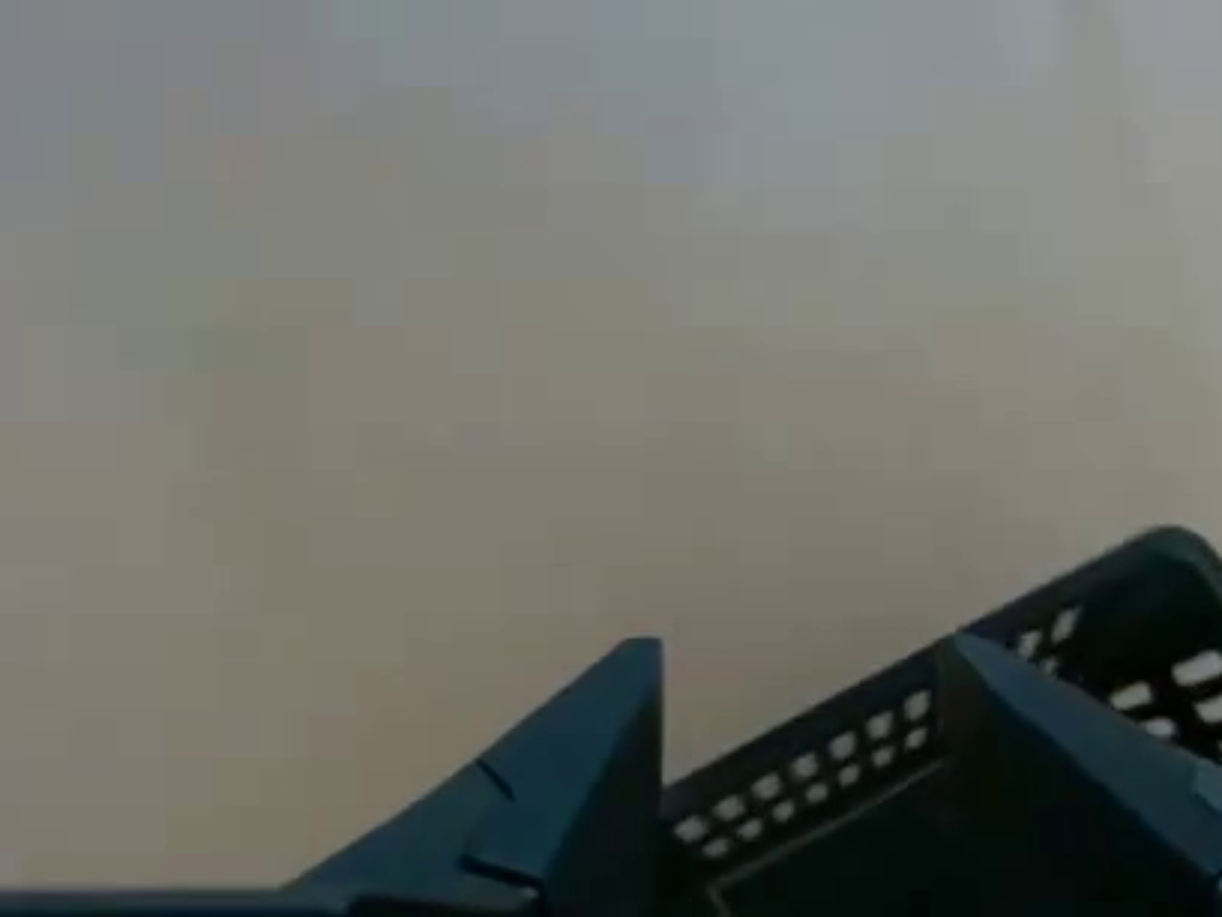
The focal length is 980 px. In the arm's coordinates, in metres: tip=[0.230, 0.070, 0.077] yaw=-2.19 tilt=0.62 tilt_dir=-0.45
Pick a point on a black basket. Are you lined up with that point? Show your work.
Black basket: pixel (855, 915)
Spot straight below the gripper: (843, 733)
Gap right in the image: about 0.001 m
Gap up in the image: about -0.035 m
Image right, in the arm's axes = (cos(yaw), sin(yaw)) = (cos(-2.19), sin(-2.19)) = (-0.580, -0.814)
Image up, in the arm's axes = (-sin(yaw), cos(yaw)) = (0.814, -0.580)
Move = gap right * image right + gap up * image up = 0.001 * (-0.580, -0.814) + (-0.035) * (0.814, -0.580) = (-0.029, 0.019) m
Goal = tip + move = (0.230, 0.070) + (-0.029, 0.019) = (0.201, 0.089) m
Length of the move = sqrt((-0.029)^2 + 0.019^2) = 0.035 m
Lined up (within 0.02 m)? 0.035 >= 0.02, so no
